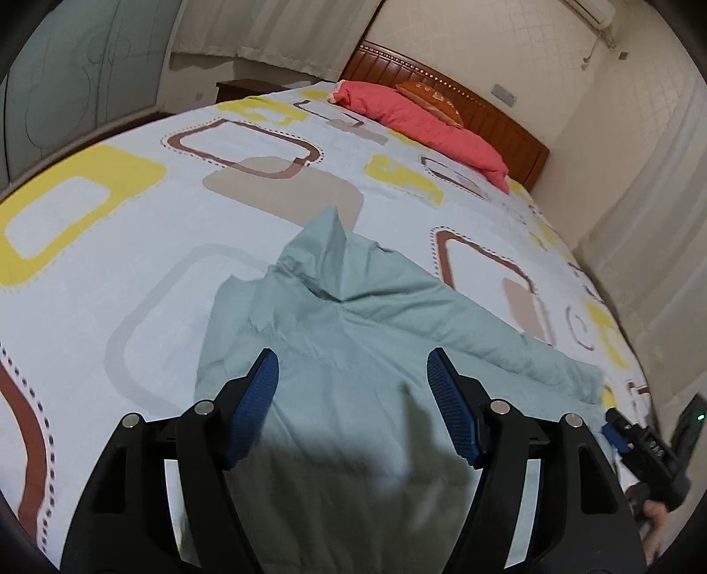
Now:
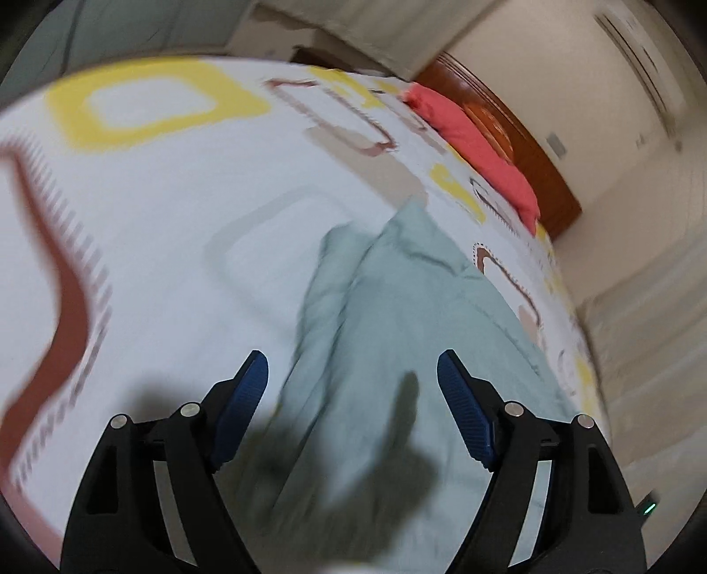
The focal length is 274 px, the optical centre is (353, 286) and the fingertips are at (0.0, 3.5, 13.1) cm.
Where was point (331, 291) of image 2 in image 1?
[221, 358]
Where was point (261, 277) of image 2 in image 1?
[155, 364]
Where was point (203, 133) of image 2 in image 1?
[98, 229]
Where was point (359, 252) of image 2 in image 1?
[248, 302]
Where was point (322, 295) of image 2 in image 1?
[211, 366]
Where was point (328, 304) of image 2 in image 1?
[216, 376]
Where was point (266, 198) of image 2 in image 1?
[156, 277]
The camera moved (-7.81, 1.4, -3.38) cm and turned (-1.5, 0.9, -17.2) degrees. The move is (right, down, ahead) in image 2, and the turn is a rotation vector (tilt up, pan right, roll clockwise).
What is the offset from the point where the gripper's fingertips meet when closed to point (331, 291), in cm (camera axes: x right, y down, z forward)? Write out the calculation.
Match in image 1: (221, 358)
Lens distortion: too large to triangulate
Depth by eye ≈ 16.3 cm
Right of the camera = (x - centre x) × depth / focal length = (331 - 353) × 16.3 / 274 = -1.3 cm
Down from the camera = (y - centre y) × depth / focal length = (291 - 286) × 16.3 / 274 = 0.3 cm
From the fingertips = (right, down, depth) - fingertips = (-1.3, 0.3, 16.3) - (0.0, 3.5, 13.1) = (-1.3, -3.2, 3.2) cm
Between the fingers? no
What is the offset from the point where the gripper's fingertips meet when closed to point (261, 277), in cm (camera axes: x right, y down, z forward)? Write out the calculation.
Match in image 1: (155, 364)
Lens distortion: too large to triangulate
Depth by eye ≈ 16.9 cm
Right of the camera ≈ -5.9 cm
Down from the camera ≈ -0.6 cm
From the fingertips = (right, down, depth) - fingertips = (-5.9, -0.6, 16.9) - (0.0, 3.5, 13.1) = (-5.9, -4.1, 3.8) cm
Between the fingers? no
